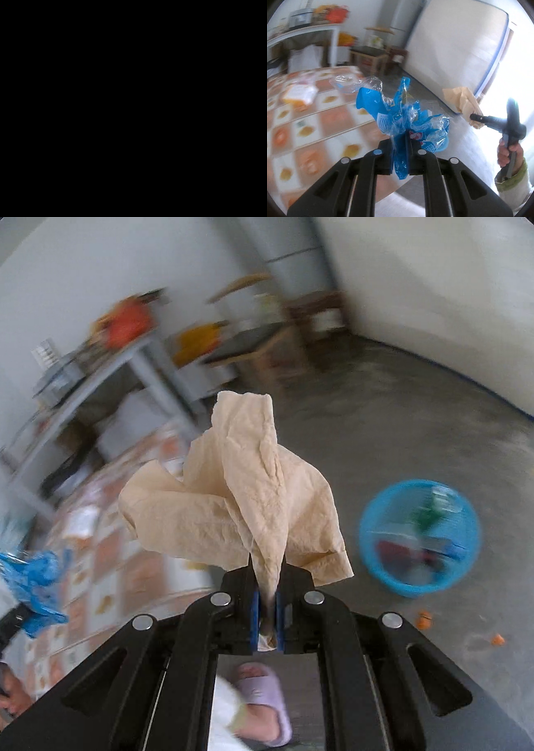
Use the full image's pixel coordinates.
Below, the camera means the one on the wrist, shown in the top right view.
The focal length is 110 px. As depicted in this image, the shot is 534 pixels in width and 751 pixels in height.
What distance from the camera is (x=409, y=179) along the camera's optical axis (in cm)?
18.9

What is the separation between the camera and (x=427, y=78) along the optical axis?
157.7 cm

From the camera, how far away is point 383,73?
1.595 m

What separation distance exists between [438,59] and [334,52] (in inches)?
53.67

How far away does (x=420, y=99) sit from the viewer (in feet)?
4.438

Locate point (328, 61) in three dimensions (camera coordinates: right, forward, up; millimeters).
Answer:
(-1159, 1273, 754)

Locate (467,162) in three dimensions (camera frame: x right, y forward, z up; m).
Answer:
(0.661, 0.793, -0.537)

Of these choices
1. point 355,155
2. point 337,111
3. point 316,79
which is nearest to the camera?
point 355,155

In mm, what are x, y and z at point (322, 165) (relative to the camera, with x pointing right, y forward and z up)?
(-162, 149, -120)

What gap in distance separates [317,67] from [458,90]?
1603mm

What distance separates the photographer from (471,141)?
3.364 ft

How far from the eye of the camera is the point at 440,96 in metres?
1.480

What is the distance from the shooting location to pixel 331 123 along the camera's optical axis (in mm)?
233

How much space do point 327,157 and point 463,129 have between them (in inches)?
55.32

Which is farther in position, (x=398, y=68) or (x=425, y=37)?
(x=398, y=68)

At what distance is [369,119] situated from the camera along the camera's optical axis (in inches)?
11.17

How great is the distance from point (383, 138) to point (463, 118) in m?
1.453

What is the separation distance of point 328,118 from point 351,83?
194 millimetres

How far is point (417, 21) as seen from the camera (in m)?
1.448

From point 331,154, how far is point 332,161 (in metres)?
0.017

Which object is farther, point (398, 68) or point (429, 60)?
point (398, 68)

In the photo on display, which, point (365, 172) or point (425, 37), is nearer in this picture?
point (365, 172)

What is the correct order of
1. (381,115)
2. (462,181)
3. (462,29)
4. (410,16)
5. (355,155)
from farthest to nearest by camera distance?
(410,16) > (462,29) > (355,155) > (381,115) > (462,181)
